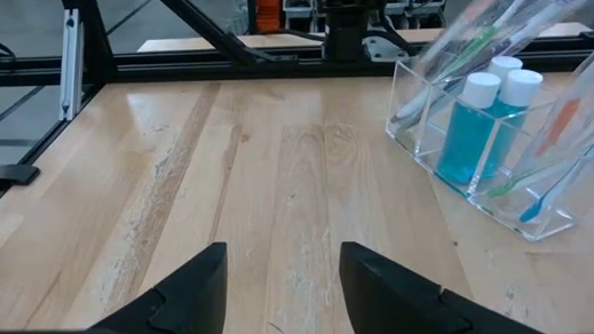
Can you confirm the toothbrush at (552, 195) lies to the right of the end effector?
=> Yes
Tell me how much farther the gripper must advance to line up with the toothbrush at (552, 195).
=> About 14.8 cm, forward only.
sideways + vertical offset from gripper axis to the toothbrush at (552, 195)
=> Move the gripper 20.6 cm to the right and 3.7 cm down.
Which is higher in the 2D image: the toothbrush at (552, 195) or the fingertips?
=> The toothbrush at (552, 195) is higher in the 2D image.
